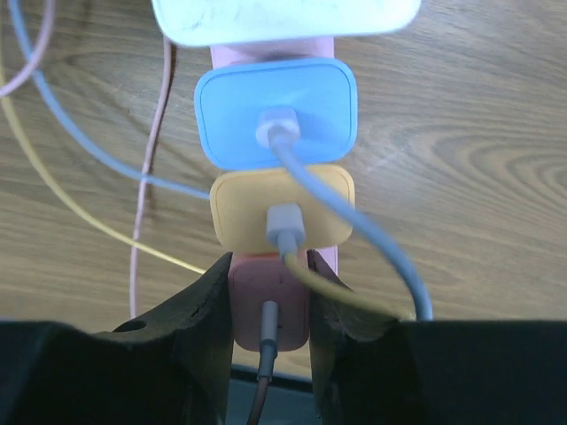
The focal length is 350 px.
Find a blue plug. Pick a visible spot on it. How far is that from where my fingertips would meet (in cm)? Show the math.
Where the fingertips would meet: at (272, 260), depth ~ 14.9 cm
Blue plug: at (276, 103), depth ~ 9.5 cm
Forward = object depth - fingertip depth = 9.5 - 14.9 = -5.4 cm
Right of the fingertips ~ 0.3 cm
Down from the fingertips ~ -5.0 cm
Straight-line distance = sqrt(forward**2 + right**2 + down**2) = sqrt((-5.4)**2 + 0.3**2 + (-5.0)**2) = 7.4 cm
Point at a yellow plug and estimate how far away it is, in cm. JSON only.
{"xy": [282, 208], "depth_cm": 10.7}
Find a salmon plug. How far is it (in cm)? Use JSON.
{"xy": [267, 287], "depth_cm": 11.6}
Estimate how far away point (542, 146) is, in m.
0.168
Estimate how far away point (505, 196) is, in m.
0.182
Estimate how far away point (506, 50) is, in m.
0.148
